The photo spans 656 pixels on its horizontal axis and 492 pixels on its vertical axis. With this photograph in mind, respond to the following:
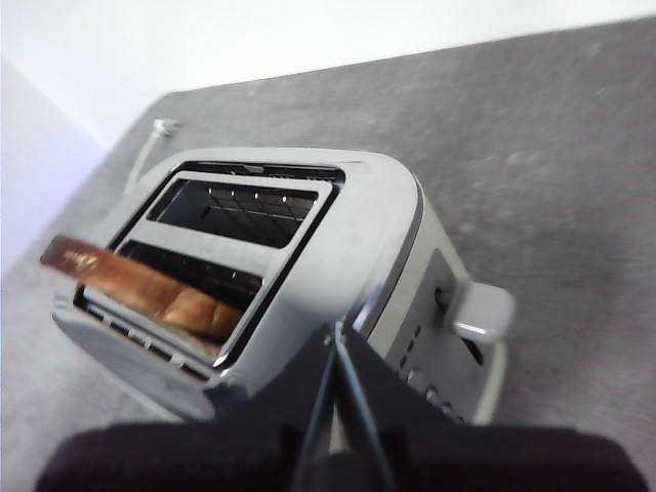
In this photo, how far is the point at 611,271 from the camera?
32.5cm

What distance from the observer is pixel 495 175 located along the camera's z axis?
1.411 feet

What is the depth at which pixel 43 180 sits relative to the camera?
2.974 ft

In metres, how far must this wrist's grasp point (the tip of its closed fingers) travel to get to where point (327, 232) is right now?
0.096

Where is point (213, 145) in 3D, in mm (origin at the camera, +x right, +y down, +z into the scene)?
(-202, -164, 763)

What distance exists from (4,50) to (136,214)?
32.06 inches

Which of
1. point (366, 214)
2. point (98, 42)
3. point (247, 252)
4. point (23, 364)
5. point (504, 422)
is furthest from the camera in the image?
point (98, 42)

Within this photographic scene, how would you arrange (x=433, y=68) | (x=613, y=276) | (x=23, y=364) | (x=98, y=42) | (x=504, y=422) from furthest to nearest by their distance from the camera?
1. (x=98, y=42)
2. (x=23, y=364)
3. (x=433, y=68)
4. (x=613, y=276)
5. (x=504, y=422)

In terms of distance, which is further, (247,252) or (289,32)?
(289,32)

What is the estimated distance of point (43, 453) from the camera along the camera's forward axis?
50.4cm

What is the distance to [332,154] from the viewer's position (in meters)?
0.253

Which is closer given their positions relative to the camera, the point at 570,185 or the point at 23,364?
the point at 570,185

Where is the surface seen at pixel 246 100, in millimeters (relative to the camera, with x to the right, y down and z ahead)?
(-155, -249, 803)

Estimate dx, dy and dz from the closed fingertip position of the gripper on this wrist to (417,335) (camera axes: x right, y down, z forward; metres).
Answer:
(0.036, 0.011, 0.084)

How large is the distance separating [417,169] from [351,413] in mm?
413

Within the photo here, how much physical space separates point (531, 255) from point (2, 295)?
0.867 m

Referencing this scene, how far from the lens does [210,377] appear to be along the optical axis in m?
0.192

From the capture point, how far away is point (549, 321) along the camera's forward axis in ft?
1.066

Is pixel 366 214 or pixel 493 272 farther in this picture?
pixel 493 272

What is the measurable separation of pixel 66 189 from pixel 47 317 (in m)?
0.351

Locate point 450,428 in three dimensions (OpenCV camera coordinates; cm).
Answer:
(1.4, 2.3, 5.8)

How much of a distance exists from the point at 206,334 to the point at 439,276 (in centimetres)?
11.3

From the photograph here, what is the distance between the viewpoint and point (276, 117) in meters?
0.715

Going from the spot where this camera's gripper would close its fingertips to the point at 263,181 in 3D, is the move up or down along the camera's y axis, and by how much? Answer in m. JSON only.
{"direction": "up", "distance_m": 0.067}

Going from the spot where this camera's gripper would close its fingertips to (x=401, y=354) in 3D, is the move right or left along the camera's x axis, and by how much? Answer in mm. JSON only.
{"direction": "right", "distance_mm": 27}

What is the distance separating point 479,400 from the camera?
0.268m

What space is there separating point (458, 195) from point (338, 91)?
30.8cm
